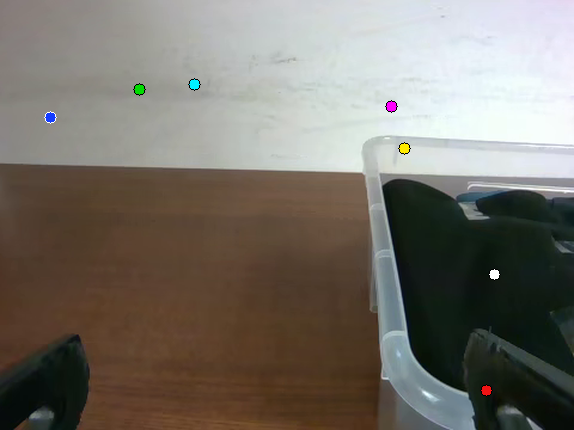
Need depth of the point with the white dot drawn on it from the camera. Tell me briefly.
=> About 19.2 centimeters from the camera.
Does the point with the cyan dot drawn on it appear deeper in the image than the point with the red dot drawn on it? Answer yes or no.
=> Yes.
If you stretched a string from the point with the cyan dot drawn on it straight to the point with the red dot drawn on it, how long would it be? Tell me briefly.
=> Estimated: 57.4 centimeters.
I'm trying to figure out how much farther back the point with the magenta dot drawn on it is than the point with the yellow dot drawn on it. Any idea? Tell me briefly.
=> 22.0 centimeters.
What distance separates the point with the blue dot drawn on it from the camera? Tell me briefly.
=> About 61.2 centimeters.
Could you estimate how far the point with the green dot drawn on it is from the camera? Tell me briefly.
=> Estimated at 58.3 centimeters.
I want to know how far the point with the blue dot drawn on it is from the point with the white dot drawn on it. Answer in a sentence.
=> That's roughly 66.5 centimeters.
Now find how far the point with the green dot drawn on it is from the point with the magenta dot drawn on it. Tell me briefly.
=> Around 38.0 centimeters, point to point.
